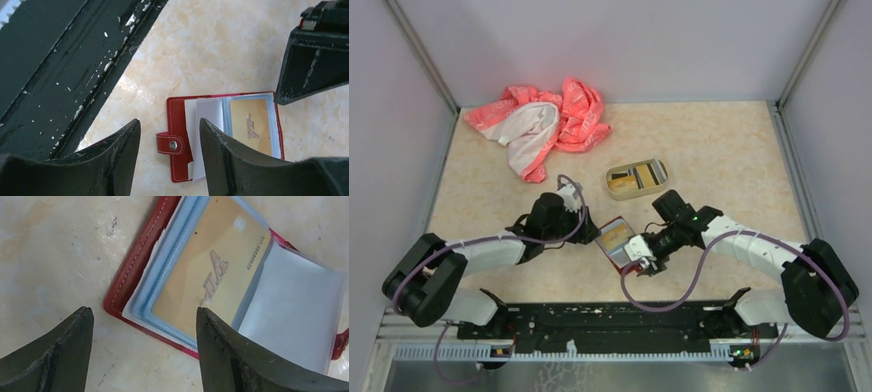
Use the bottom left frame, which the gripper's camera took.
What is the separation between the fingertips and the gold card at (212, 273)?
Something like 6.0 centimeters.

